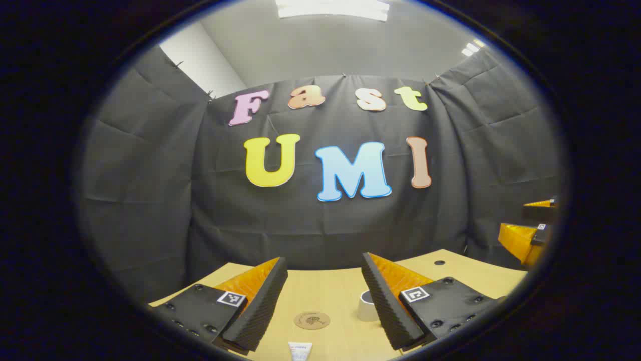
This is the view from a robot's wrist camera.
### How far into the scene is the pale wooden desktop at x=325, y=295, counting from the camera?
46.0 cm

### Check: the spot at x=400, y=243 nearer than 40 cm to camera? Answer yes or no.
No

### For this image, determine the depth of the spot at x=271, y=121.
102.9 cm

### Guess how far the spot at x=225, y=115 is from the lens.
107.5 cm

